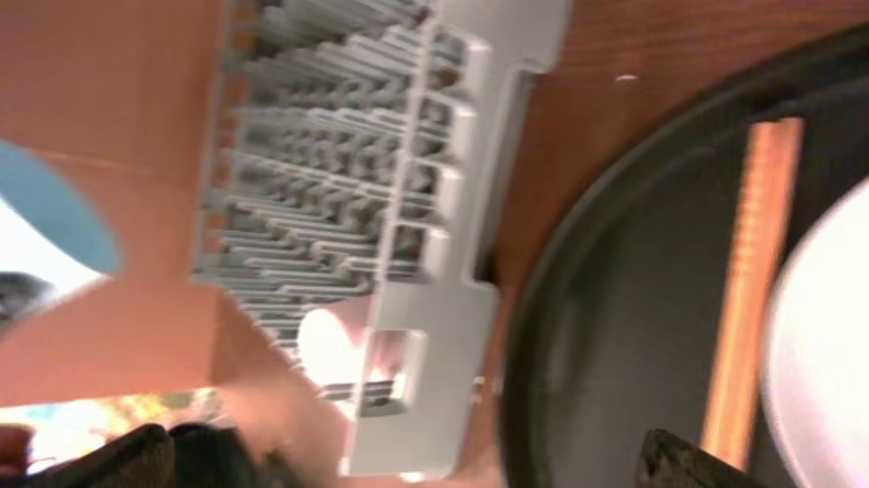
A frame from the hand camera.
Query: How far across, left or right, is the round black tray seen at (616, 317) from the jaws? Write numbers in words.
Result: Twelve centimetres to the right.
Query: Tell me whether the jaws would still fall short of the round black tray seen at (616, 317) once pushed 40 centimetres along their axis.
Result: No.
